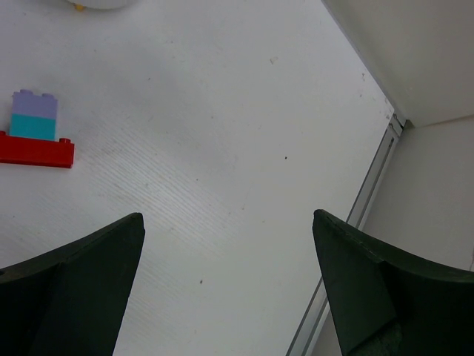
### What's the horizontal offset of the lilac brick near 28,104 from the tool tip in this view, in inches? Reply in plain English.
To be in line with the lilac brick near 28,104, the fingertips should slide 6.8 in to the left.

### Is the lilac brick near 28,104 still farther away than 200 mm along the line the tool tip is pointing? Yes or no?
no

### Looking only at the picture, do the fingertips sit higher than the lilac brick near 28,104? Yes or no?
No.

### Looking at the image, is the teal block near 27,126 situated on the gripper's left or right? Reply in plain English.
Relative to the end effector, the teal block near 27,126 falls on the left.

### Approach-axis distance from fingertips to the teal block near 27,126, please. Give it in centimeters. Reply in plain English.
In the pointing direction, the distance still to close between the jaws and the teal block near 27,126 is 11.1 cm.

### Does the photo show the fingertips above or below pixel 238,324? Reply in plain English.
In the photo, the fingertips are above pixel 238,324.

